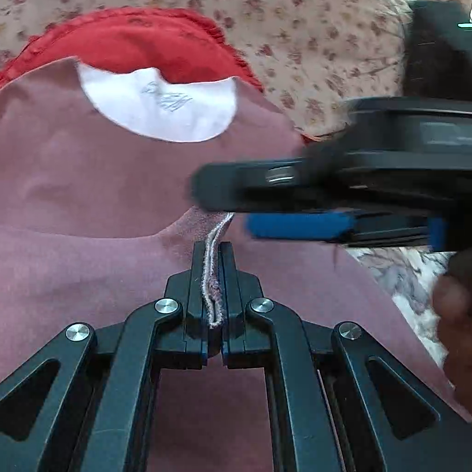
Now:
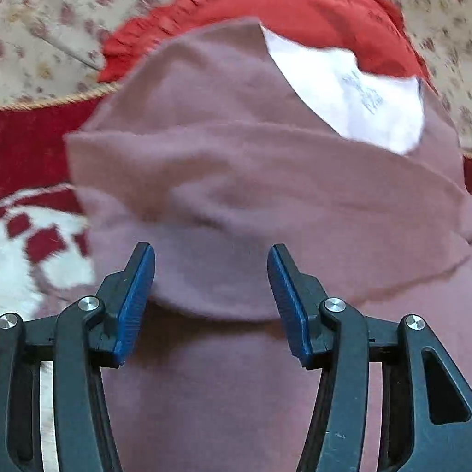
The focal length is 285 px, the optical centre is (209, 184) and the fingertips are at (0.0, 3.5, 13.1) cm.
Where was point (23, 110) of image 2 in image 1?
out of view
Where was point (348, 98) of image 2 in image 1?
[146, 105]
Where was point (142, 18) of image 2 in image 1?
out of view
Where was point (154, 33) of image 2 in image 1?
[2, 83]
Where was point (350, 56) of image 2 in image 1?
[152, 71]
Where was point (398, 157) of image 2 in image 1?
[203, 144]
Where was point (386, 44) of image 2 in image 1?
[197, 55]
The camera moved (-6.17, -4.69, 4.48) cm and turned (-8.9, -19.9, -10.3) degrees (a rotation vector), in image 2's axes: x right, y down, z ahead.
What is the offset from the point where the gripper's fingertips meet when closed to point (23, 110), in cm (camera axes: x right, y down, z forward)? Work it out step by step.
Match in image 1: out of view, so can't triangulate
Estimated depth: about 24.1 cm
Right of the camera: about -19.2 cm
Down from the camera: about -7.6 cm
From the fingertips = (right, down, depth) - fingertips = (-19.2, -7.6, 24.1) - (0.0, 3.5, 13.1) = (-19.2, -11.1, 11.0) cm
Between the fingers? no
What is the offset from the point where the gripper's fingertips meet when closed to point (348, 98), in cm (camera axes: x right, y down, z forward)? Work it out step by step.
Match in image 1: (146, 105)
Lens distortion: too large to triangulate
Estimated depth: about 19.4 cm
Right of the camera: about 10.7 cm
Down from the camera: about -6.6 cm
From the fingertips = (right, down, depth) - fingertips = (10.7, -6.6, 19.4) - (0.0, 3.5, 13.1) = (10.7, -10.1, 6.3) cm
Between the fingers? no
